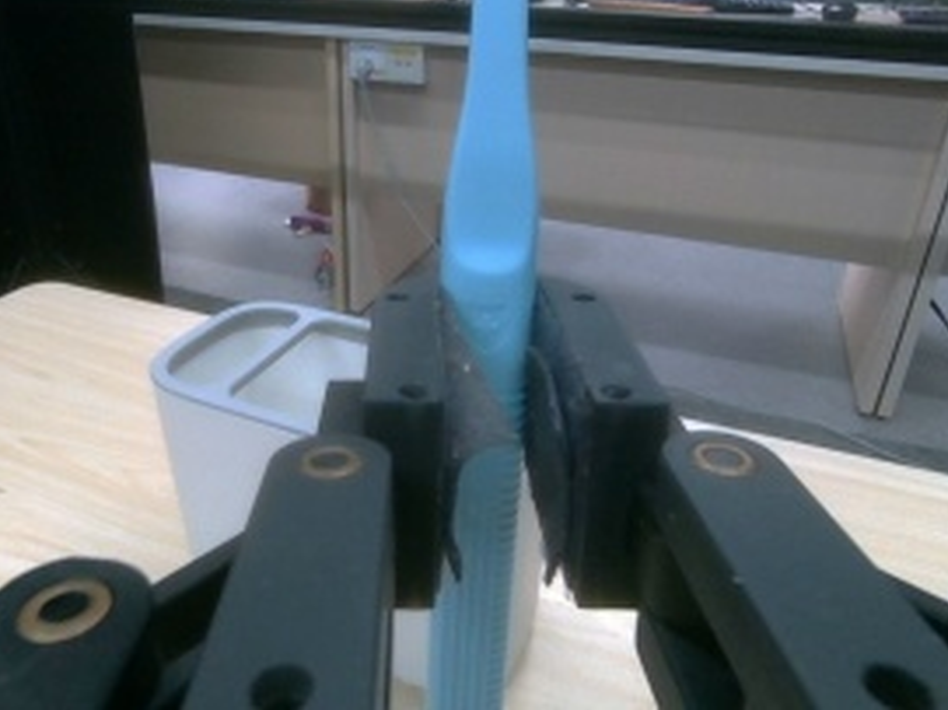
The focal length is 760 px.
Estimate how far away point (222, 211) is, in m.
2.61
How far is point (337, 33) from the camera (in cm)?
124.2
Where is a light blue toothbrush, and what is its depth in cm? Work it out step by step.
Pixel: (491, 211)
Edge pixels: (447, 288), (534, 293)
Span in the image = √((534 − 447)² + (293 − 288)²) = 87 px
Actual span ≈ 1.1 cm
Depth = focal length × actual span / span in the image = 760 × 1.1 / 87 = 9.6 cm
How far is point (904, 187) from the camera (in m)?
1.35
